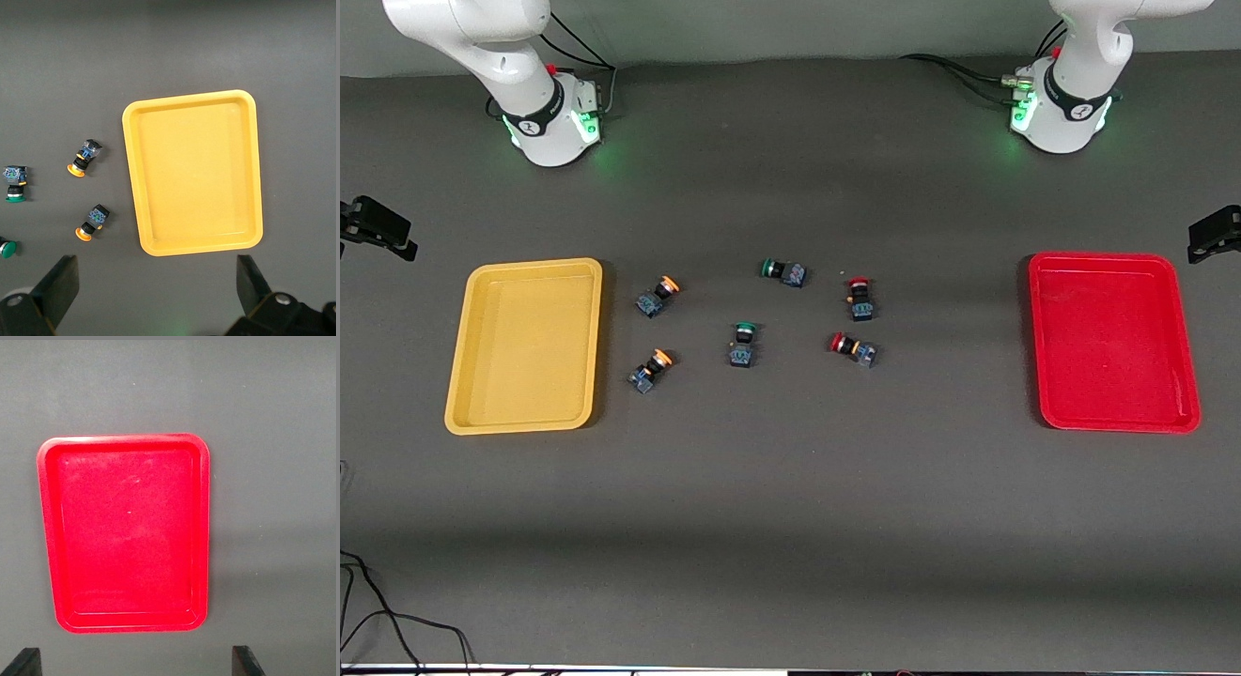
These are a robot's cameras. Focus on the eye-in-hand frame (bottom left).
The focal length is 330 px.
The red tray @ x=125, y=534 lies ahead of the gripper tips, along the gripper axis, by 40 cm.
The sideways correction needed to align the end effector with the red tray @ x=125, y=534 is 5 cm to the left.
